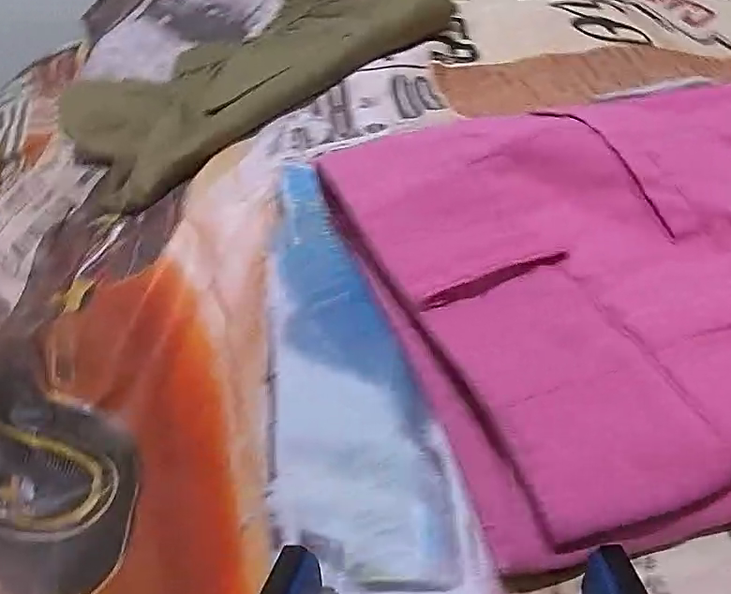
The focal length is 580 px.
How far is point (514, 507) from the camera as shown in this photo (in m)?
0.12

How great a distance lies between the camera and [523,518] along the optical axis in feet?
0.39

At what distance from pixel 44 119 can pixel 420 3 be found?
0.66m

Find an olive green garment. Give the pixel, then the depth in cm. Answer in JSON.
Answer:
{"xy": [254, 73], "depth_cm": 41.5}

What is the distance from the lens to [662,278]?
0.16 metres

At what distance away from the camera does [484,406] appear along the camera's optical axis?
138 mm

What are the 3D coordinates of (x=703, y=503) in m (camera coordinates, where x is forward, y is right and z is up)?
(0.107, 0.076, -0.044)

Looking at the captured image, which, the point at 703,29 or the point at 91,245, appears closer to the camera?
the point at 91,245

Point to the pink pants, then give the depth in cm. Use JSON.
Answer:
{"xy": [676, 307], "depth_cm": 14.8}

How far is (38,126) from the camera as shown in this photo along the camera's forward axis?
760 millimetres

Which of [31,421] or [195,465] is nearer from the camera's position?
[195,465]

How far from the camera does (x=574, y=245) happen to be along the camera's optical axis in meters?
0.17

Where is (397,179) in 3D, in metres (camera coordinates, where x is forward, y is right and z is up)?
(0.202, 0.011, 0.042)

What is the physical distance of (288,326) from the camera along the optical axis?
202 mm

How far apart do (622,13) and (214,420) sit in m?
0.45

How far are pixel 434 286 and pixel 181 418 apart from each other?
0.419 ft

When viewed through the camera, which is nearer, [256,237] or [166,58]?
[256,237]

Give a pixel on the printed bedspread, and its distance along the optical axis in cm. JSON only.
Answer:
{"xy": [104, 392], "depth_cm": 25.8}

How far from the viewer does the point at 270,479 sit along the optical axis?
161 mm

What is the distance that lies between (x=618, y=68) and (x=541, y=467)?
1.173 feet
